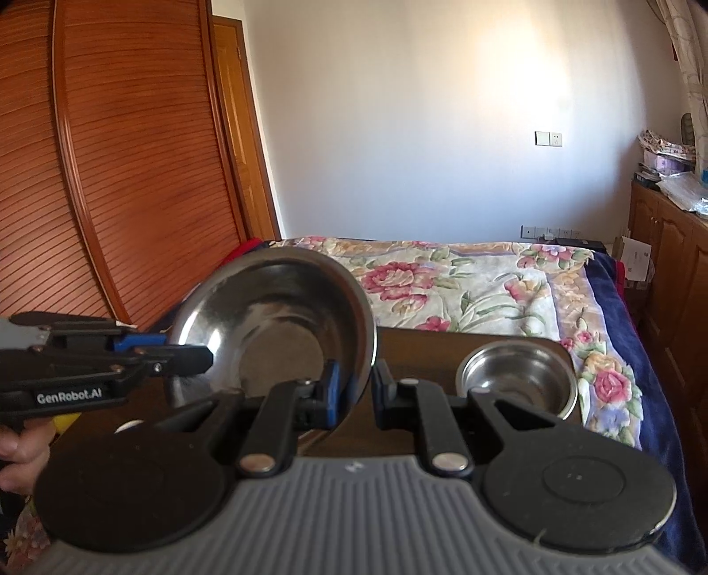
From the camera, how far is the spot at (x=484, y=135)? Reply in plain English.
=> Looks like 1.66 metres.
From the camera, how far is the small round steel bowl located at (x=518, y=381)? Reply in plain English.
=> Looks like 0.33 metres.
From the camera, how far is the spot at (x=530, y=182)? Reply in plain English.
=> Looks like 1.68 metres.
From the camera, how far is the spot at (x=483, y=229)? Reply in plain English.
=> Looks like 1.94 metres.
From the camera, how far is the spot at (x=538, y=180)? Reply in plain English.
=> Looks like 1.65 metres.
